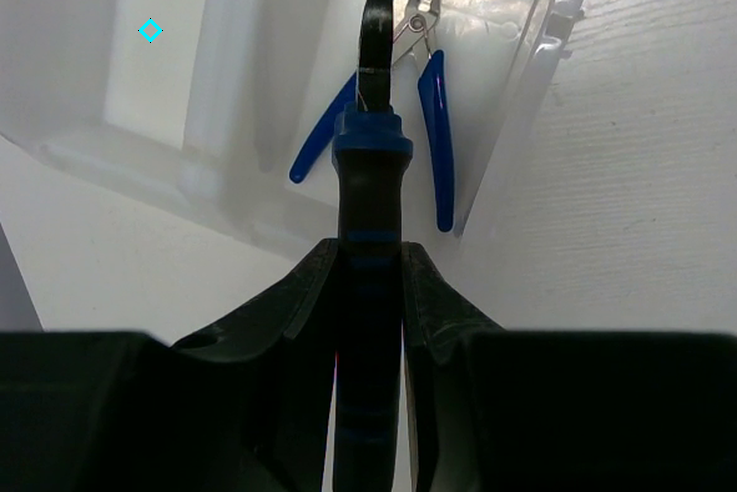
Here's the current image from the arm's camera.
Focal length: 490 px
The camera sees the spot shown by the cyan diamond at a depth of 273 mm.
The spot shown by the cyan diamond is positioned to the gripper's left.
